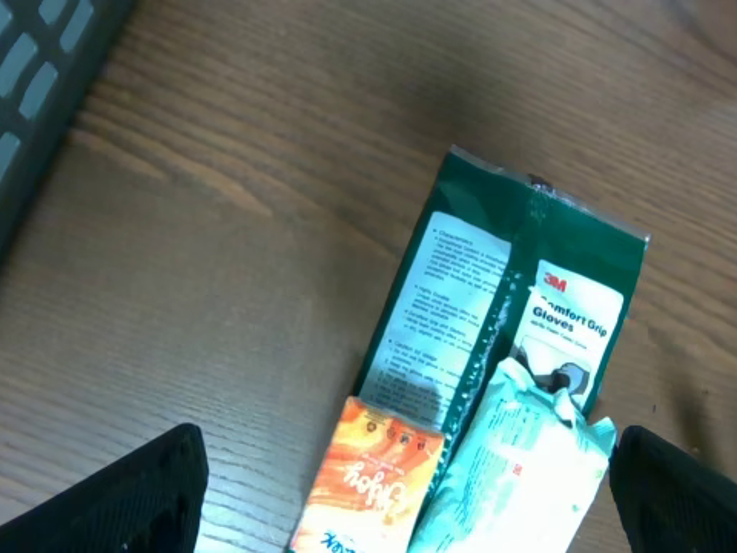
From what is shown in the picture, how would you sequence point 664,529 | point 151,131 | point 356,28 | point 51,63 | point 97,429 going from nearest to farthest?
point 664,529 < point 51,63 < point 97,429 < point 151,131 < point 356,28

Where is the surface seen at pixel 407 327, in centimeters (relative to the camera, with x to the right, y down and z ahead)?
(2.2, 2.8, 27.6)

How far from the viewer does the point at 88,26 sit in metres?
0.25

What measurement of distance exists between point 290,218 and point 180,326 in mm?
83

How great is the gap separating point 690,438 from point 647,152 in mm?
185

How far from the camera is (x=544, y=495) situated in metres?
0.24

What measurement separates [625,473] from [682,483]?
0.063 feet

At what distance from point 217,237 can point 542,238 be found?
18.9 centimetres

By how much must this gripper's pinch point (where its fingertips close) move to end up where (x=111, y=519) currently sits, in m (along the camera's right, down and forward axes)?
(-0.042, 0.000, -0.023)

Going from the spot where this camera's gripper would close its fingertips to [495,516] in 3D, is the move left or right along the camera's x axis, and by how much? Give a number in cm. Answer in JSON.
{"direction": "right", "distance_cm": 5.6}

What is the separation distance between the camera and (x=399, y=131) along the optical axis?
30.3 cm

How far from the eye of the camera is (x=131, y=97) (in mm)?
289

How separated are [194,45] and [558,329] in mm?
269

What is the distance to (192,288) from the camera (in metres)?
0.28

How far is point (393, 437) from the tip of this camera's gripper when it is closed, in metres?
0.15

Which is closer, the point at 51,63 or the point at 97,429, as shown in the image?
the point at 51,63

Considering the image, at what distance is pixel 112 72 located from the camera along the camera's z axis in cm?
29.0

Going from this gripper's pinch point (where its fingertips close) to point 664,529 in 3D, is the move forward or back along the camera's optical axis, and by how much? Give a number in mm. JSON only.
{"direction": "back", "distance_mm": 19}

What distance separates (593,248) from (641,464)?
0.24 meters

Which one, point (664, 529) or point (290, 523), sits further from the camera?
point (290, 523)

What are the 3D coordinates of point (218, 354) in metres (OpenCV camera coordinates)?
(-0.080, 0.042, 0.274)

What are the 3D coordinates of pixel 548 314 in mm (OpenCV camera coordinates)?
(105, 22, 282)

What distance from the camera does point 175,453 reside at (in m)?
0.09

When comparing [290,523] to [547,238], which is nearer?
[290,523]

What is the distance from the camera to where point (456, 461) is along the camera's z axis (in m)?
0.25

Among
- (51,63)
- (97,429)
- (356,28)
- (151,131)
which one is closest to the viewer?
(51,63)

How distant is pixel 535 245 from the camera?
293 millimetres
